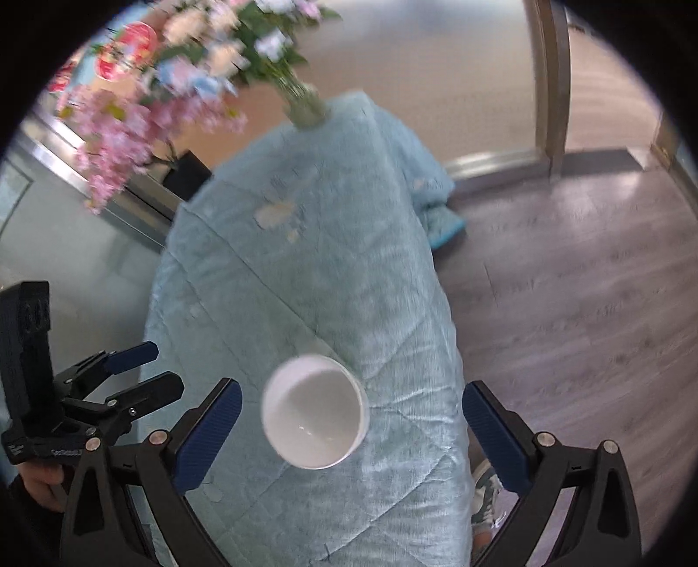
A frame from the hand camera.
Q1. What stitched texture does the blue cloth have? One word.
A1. Quilted

Q2. Would point (284, 310) be more than 13cm from the camera in this shot? True or false?
A2. true

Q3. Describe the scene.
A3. A white bowl sits on a surface covered with a quilted light blue cloth, with the dark jaws of a gripper in the foreground. Another black gripper is held by a hand at the left, and pink, white and blue flowers stand at the far end. A wood-look floor is visible on the right.

Q4. the cloth at (306, 271) further from lens than the white bowl at (314, 410)
True or false?
A4. true

